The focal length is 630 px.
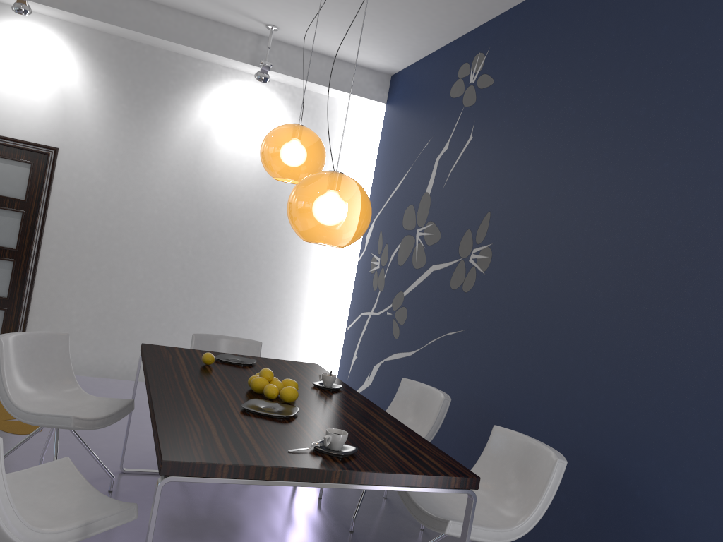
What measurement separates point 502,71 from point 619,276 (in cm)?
201

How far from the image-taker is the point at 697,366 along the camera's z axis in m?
2.62

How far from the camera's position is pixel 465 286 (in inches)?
175

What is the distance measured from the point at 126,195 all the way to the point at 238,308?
154 centimetres

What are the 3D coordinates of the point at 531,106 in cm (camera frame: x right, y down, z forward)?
(110, -107, 407)

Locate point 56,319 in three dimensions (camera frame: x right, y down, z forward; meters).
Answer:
(-2.83, 0.45, 5.81)

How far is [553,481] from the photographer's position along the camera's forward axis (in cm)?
269

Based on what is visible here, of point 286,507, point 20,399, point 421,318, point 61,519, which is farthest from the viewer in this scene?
point 421,318

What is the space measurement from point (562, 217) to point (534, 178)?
16.5 inches

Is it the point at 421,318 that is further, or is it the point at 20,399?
the point at 421,318

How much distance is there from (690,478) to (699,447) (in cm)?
14

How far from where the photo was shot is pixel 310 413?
277 centimetres

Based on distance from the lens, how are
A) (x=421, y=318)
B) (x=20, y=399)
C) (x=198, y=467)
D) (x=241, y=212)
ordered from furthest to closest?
(x=241, y=212)
(x=421, y=318)
(x=20, y=399)
(x=198, y=467)

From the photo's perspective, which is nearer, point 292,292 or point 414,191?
point 414,191

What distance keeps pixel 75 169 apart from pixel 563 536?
16.6 ft

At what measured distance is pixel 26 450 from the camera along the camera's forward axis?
151 inches

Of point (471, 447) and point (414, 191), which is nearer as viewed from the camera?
point (471, 447)

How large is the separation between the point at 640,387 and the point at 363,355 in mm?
3328

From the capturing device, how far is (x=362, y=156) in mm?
6778

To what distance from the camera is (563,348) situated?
3407 millimetres

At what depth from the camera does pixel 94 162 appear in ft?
19.2

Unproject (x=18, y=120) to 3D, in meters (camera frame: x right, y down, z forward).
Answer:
(-3.07, -1.35, 5.59)

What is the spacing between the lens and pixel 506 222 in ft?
13.5
